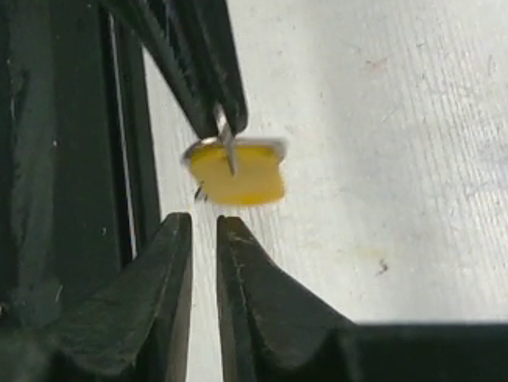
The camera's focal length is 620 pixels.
- left/right distance from the fingertips to the yellow key
In metres, please.
- Right by 0.013 m.
